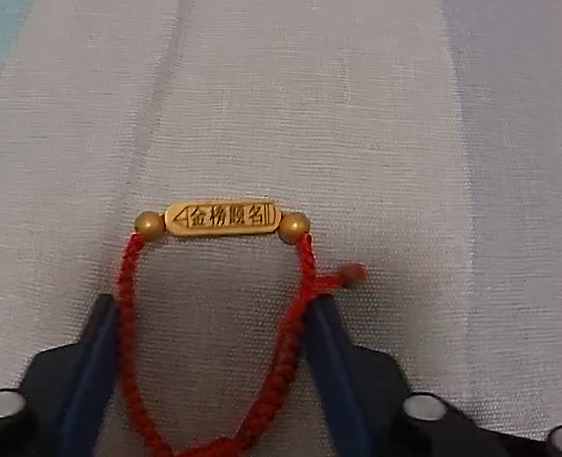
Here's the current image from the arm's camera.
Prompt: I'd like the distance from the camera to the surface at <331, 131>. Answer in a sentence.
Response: From the lens, the surface at <331, 131> is about 14.4 centimetres away.

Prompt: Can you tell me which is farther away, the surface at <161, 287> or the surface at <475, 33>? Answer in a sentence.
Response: Of the surface at <161, 287> and the surface at <475, 33>, the more distant from the viewpoint is the surface at <475, 33>.

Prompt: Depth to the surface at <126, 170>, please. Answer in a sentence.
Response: The surface at <126, 170> sits 13.5 centimetres from the camera.

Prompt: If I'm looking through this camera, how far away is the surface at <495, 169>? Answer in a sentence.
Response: The camera is separated from the surface at <495, 169> by 14.4 centimetres.

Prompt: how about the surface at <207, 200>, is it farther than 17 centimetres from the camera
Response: No

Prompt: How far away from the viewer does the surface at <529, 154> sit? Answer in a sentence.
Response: Looking through the camera, the surface at <529, 154> is about 14.7 centimetres away.

